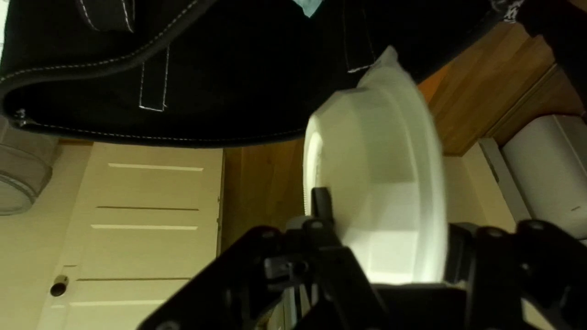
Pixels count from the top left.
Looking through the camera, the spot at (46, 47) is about 9.7in away.
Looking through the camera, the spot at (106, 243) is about 65.3in away.
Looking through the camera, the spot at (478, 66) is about 66.0in away.
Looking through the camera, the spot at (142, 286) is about 62.1in away.
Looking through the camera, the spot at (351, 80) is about 12.8in away.
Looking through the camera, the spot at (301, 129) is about 14.4in away.
